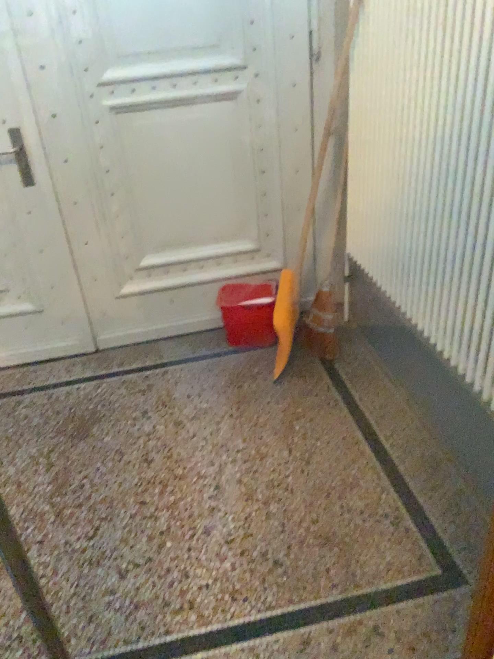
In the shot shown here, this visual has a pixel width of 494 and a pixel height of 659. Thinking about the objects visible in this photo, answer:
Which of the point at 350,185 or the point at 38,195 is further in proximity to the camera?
the point at 350,185

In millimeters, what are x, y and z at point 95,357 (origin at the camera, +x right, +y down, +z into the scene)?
(-723, 170, 2639)

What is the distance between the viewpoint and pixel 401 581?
62.8 inches

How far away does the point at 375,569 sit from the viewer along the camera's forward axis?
1.64 metres

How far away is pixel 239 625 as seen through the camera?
1.52m

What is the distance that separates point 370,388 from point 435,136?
3.66 feet

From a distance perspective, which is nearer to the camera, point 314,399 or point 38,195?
point 38,195

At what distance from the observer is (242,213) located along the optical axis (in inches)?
43.1

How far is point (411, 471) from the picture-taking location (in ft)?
6.42

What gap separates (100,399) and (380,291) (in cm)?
135

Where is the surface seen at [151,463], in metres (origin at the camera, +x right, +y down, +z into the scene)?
(-0.37, 0.55, 2.14)

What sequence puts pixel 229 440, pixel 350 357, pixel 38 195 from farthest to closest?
pixel 350 357 → pixel 229 440 → pixel 38 195

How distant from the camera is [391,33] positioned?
71.5 inches

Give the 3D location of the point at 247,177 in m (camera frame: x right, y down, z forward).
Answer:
(0.00, -0.28, 1.06)

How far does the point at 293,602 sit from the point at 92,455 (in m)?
1.00

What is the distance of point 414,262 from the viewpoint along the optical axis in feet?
6.46

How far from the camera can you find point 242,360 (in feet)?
4.30

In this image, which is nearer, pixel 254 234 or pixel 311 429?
pixel 254 234

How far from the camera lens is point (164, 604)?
1596mm

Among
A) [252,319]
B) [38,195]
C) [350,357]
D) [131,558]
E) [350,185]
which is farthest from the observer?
[350,357]

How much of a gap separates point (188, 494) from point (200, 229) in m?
1.20

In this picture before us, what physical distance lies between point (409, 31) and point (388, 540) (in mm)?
1583

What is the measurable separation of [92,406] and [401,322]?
140 centimetres
